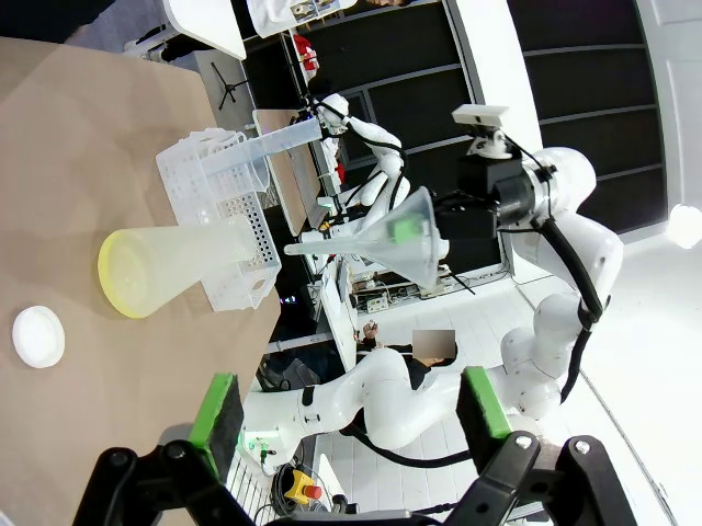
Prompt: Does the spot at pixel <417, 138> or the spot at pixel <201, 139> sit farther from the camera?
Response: the spot at pixel <417, 138>

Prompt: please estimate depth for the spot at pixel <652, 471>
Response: 6.0 ft

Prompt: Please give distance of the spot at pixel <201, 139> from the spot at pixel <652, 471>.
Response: 9.9 ft

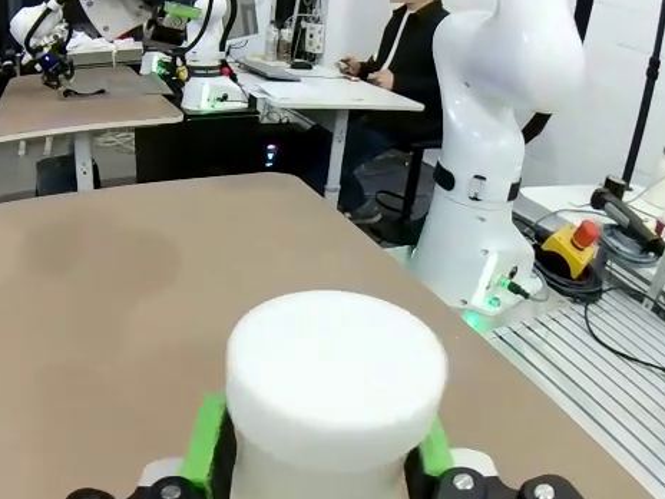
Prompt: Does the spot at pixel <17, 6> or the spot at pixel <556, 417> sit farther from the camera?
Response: the spot at pixel <17, 6>

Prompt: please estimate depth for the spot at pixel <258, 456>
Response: 0.4 ft

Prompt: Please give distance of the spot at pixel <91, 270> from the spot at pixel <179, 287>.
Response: 0.3 ft

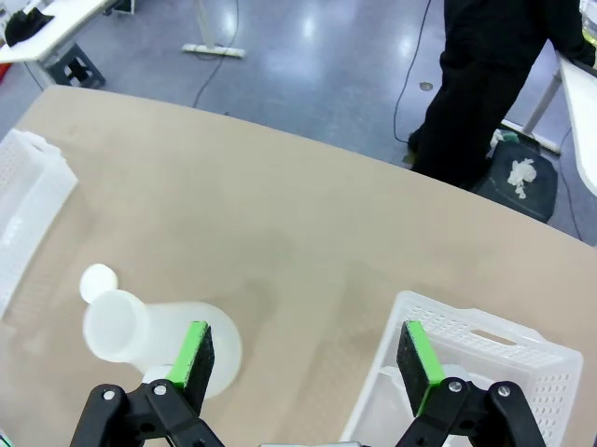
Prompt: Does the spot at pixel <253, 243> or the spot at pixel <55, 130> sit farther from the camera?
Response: the spot at pixel <55, 130>

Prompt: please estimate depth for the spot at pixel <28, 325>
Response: 1.2 ft

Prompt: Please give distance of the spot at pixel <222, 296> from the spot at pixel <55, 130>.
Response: 1.6 ft

